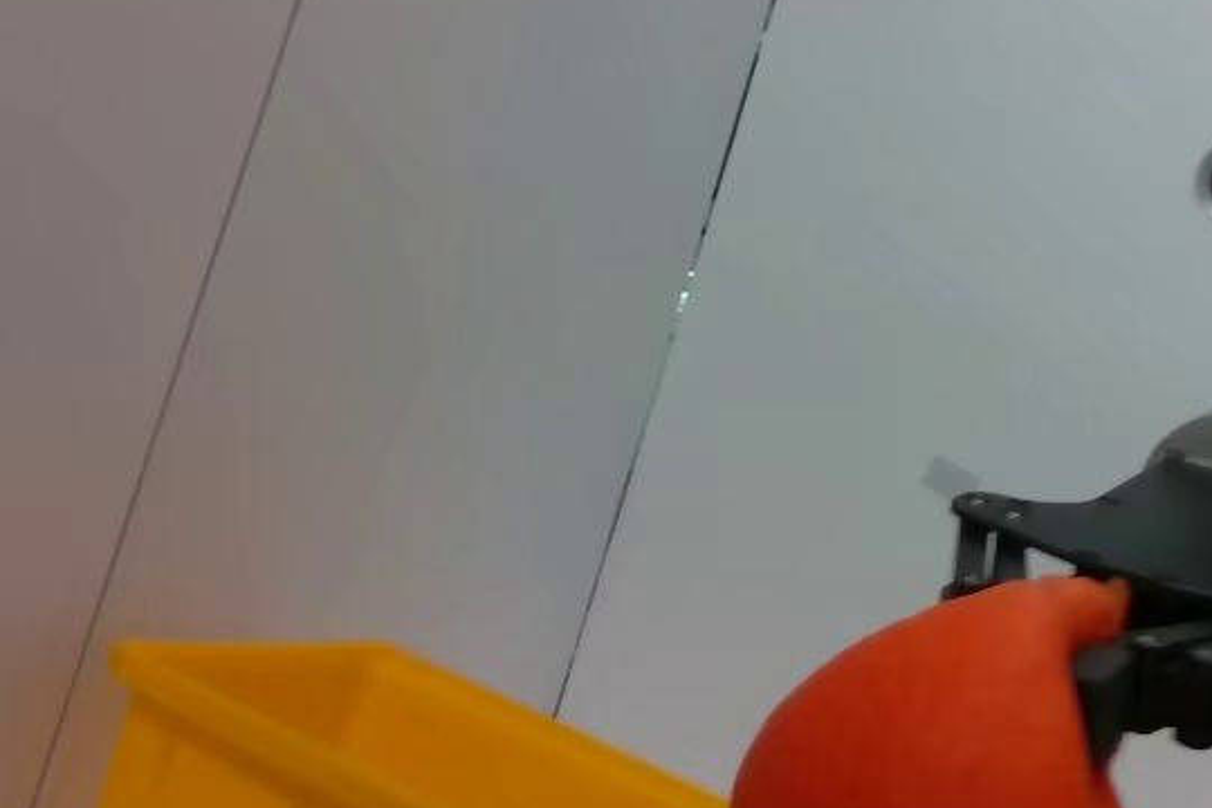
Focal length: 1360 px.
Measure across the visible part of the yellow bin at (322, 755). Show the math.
True size ≈ 17.8 cm
Edge pixels: (117, 754), (625, 754)
Size in pixels = 625 - 117 = 508 px
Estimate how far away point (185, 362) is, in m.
0.516
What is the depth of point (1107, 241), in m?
0.828
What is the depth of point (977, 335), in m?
0.841
